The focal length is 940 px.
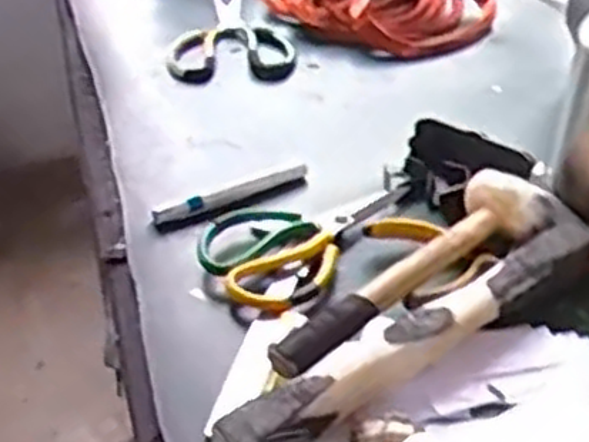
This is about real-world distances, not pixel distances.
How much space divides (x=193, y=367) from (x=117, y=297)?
0.312 feet

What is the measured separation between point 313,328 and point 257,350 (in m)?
0.047

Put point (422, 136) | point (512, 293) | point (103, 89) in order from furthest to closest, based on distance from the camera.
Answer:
point (103, 89)
point (422, 136)
point (512, 293)

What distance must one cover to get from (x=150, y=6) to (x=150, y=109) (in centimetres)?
24.5

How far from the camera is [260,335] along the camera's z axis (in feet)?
2.189

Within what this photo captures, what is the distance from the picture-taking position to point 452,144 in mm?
806

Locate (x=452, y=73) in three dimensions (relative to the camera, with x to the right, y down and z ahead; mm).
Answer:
(163, -152, 978)

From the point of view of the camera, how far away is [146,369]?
640 mm

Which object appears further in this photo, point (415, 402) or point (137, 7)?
point (137, 7)

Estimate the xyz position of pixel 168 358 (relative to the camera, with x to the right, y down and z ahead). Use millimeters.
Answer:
(-87, 95, 646)

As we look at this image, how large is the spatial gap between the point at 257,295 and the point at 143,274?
9.2 cm

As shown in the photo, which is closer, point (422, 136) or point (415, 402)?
point (415, 402)

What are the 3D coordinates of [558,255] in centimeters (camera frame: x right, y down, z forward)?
(19.0, 2.5, 68.8)

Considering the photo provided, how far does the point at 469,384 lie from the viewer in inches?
25.04

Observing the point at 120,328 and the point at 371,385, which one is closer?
the point at 371,385

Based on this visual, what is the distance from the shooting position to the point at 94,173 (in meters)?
0.839

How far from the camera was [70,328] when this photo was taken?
5.470 feet

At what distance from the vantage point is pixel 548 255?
0.688 meters

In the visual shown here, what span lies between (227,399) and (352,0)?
561 millimetres

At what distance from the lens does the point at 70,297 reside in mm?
1837

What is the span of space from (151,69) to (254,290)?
353 mm

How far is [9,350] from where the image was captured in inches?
65.69

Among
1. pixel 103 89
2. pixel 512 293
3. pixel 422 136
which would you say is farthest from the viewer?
pixel 103 89
